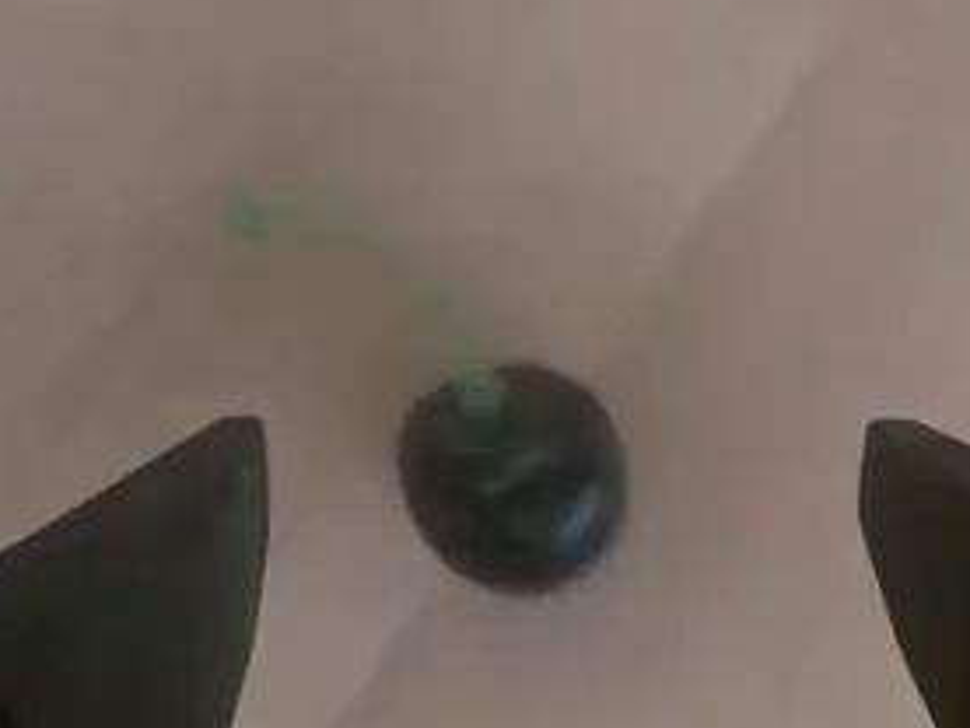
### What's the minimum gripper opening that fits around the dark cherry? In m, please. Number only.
0.026

